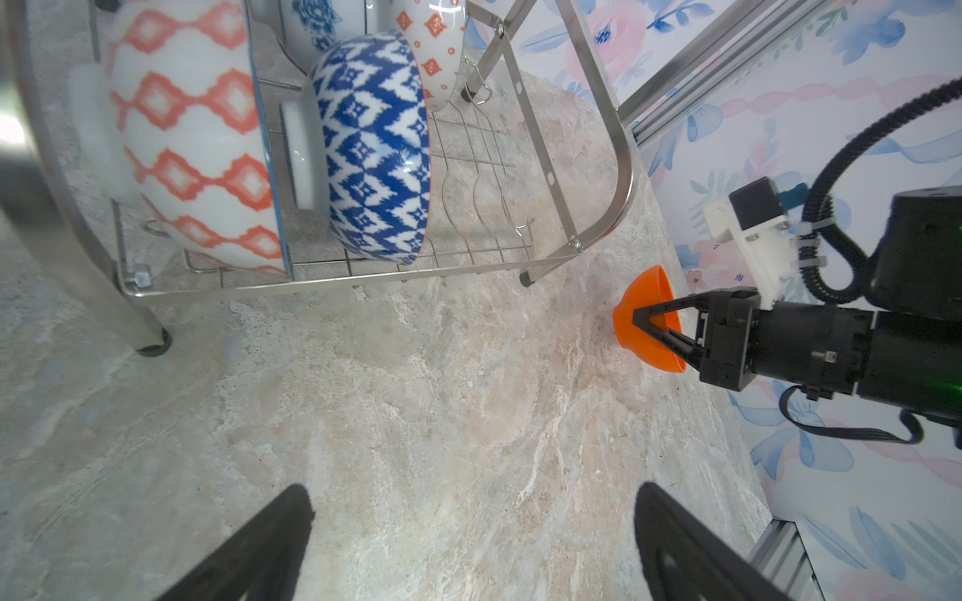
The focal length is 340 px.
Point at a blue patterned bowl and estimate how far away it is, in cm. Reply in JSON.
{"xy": [355, 121], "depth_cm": 14.4}
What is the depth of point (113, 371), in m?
0.178
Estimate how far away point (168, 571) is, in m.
0.168
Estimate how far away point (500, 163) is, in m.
0.410
